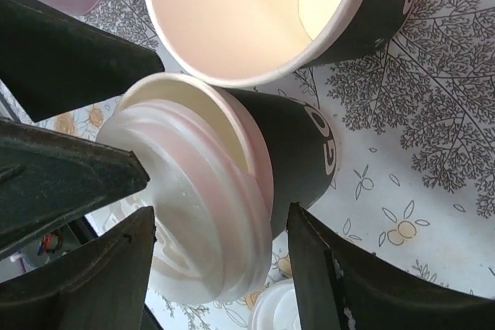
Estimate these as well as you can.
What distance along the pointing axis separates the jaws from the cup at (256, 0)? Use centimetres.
10
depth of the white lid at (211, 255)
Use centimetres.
13
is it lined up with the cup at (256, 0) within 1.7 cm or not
No.
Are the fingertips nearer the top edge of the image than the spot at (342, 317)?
Yes.
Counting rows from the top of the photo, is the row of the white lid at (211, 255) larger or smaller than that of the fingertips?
Larger.
